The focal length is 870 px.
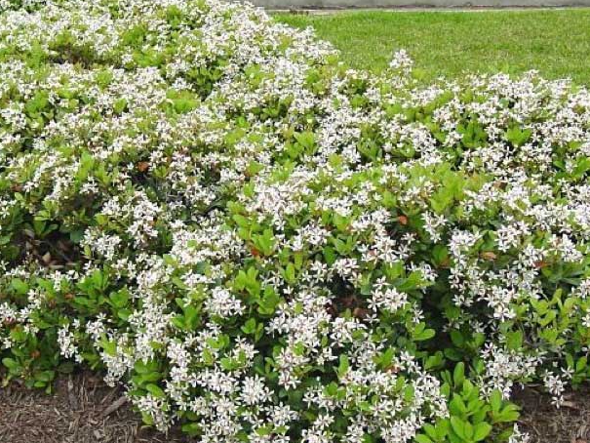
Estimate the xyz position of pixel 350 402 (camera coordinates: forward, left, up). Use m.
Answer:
(2.90, -0.19, -0.60)

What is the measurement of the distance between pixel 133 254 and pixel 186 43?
2.61m

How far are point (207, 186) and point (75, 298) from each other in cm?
79

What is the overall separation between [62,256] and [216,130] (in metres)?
0.95

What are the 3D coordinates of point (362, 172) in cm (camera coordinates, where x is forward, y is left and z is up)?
(386, -30, 22)

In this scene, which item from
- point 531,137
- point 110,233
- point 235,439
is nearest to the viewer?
point 235,439

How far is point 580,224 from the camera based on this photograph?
3467 millimetres

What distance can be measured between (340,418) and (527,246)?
0.93 metres

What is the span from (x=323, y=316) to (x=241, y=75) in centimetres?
280

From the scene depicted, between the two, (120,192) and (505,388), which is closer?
(505,388)

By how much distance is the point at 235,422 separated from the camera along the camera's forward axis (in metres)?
3.01

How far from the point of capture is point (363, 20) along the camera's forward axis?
10.7 metres

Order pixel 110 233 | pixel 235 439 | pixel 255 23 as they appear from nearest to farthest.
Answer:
1. pixel 235 439
2. pixel 110 233
3. pixel 255 23

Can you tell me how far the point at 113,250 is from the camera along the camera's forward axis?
3.62m

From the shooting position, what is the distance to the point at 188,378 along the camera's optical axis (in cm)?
307

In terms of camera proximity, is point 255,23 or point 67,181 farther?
point 255,23

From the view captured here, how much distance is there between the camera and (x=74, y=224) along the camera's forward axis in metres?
3.82

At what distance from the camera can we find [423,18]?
425 inches

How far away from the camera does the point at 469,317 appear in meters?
3.26

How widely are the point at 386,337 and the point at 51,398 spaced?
1480 millimetres

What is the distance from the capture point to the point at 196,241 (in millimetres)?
3367

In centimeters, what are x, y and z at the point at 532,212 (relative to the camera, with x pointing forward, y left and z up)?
(330, -89, 3)

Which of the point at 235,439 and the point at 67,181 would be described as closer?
the point at 235,439
